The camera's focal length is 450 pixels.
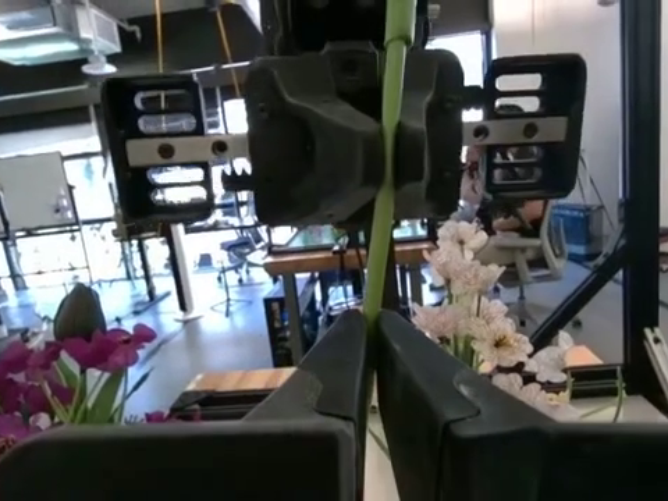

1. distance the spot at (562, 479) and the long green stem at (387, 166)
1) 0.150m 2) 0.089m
2
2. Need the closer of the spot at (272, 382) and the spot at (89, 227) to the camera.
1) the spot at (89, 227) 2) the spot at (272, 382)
2
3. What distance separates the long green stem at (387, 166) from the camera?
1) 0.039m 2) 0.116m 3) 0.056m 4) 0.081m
2
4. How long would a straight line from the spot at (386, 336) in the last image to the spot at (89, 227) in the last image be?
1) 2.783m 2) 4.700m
2
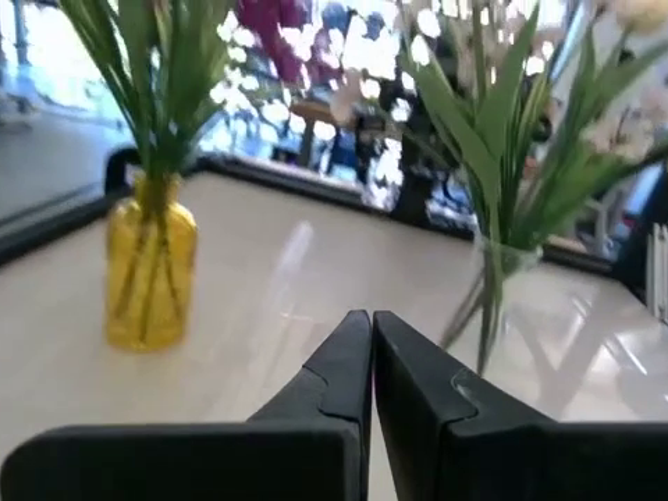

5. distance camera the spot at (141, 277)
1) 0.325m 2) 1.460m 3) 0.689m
1
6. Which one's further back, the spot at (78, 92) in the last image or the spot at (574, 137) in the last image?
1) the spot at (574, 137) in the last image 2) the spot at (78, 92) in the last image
2
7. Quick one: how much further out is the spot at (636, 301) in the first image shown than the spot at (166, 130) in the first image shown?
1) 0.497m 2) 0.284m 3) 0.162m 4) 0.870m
1
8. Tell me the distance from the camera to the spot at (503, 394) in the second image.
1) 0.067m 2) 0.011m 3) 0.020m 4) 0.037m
1
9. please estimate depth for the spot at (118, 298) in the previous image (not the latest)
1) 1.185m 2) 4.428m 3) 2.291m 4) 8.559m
2
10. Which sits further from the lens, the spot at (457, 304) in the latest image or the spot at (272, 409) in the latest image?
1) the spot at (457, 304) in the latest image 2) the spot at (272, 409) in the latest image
1
